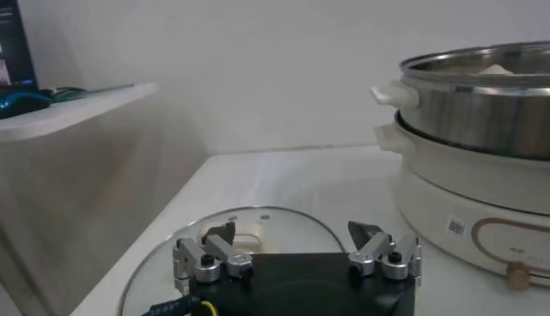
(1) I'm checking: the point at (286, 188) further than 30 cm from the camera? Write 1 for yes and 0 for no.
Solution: 1
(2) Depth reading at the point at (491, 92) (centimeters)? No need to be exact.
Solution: 25
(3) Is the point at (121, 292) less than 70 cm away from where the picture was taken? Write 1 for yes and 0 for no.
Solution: 1
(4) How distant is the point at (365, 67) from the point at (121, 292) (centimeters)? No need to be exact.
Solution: 61
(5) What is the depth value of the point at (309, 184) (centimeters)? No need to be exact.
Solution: 56
